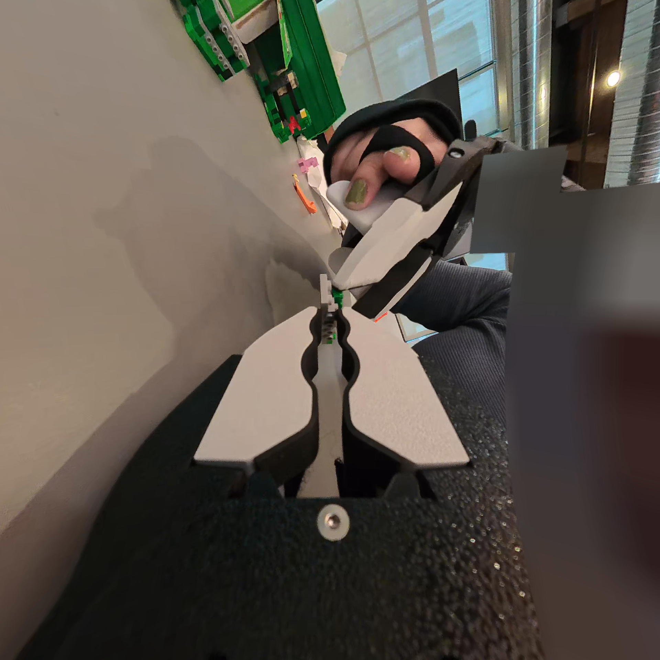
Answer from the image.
how far is the point at (418, 21) from the point at (659, 155) in real life
In m, please. Format: JSON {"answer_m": 2.848}
Is the separation between the point at (406, 44) and the camera under 6 m? Format: JSON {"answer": true}
From where the camera sits, does the point at (659, 155) lie nearer than the point at (277, 26)? Format: JSON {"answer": false}
